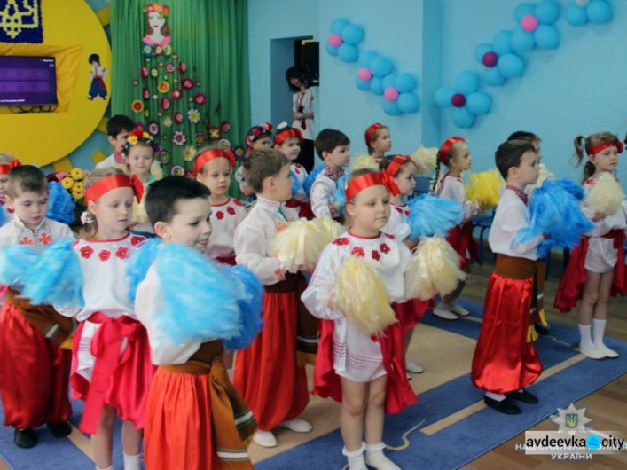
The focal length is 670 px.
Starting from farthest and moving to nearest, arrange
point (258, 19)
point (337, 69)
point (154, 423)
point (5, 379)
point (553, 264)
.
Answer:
1. point (258, 19)
2. point (337, 69)
3. point (553, 264)
4. point (5, 379)
5. point (154, 423)

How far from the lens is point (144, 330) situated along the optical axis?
258 cm

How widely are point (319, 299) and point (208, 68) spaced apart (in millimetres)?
8170

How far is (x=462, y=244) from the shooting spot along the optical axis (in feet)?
16.5

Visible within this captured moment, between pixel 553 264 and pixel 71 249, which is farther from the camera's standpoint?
pixel 553 264

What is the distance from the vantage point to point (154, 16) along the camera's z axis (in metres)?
9.59

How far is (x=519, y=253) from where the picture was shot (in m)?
3.45

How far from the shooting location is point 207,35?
1018cm

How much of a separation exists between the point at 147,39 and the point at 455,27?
175 inches

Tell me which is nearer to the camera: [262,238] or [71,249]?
[71,249]

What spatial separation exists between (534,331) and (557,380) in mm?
511

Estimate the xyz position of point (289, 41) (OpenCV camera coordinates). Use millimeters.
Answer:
(-370, -2989, 10388)

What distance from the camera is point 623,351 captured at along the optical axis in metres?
4.44

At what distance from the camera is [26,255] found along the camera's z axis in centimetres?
280

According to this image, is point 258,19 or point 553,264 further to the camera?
point 258,19

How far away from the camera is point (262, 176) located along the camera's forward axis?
3164 millimetres

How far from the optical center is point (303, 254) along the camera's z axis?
286cm

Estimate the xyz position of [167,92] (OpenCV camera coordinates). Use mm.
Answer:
(-2135, -2077, 9813)

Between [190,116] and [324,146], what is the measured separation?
557cm

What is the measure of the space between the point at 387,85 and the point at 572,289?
13.8 feet

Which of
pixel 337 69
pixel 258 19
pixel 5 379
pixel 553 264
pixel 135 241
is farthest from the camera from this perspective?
pixel 258 19

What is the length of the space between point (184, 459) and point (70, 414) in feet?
5.20

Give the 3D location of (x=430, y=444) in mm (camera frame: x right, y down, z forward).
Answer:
(560, 1003, 3225)
